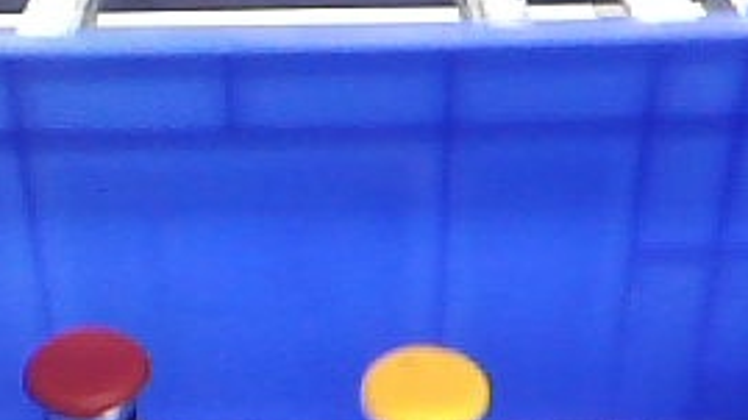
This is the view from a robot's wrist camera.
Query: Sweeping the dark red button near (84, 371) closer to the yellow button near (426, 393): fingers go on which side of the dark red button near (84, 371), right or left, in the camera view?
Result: left
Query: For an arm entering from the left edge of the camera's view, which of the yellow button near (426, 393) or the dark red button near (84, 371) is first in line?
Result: the dark red button
